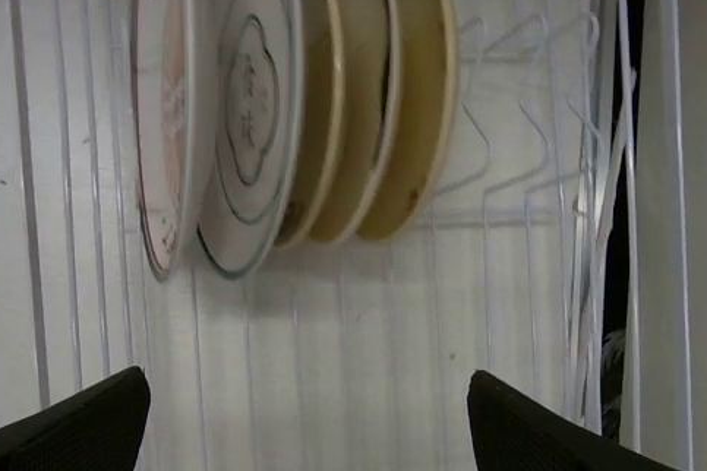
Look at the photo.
To put the tan plate at 428,13 where the dish rack at 308,470 is, should it go right or left in the photo?
A. left
B. right
=> A
The dish rack at 308,470 remains still. In the picture, must the tan plate at 428,13 travel down or up to get to it?
A. up
B. down
=> B
Compared with the tan plate at 428,13, is the dish rack at 308,470 farther from the camera or closer to it?
A. closer
B. farther
=> B
